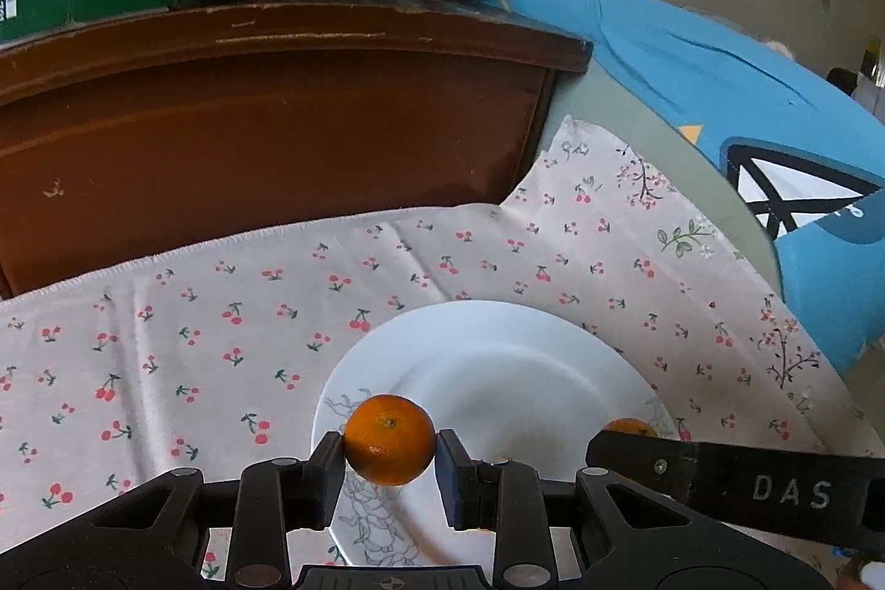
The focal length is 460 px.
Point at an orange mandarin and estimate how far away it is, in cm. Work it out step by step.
Location: (389, 438)
Edges: (353, 413), (426, 468)
Span in pixels = √((426 - 353)² + (468 - 413)²) = 91 px
Real span ≈ 2.9 cm
Distance = focal length × real span / span in pixels = 460 × 2.9 / 91 = 14.7 cm
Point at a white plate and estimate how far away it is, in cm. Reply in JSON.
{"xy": [490, 349], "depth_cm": 26.7}
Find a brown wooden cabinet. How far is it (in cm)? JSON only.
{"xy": [245, 139], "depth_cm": 26.1}
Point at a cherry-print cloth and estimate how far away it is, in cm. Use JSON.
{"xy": [146, 349], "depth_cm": 23.4}
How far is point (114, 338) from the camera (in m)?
0.235
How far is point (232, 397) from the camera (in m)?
0.224
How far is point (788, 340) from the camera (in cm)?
21.1
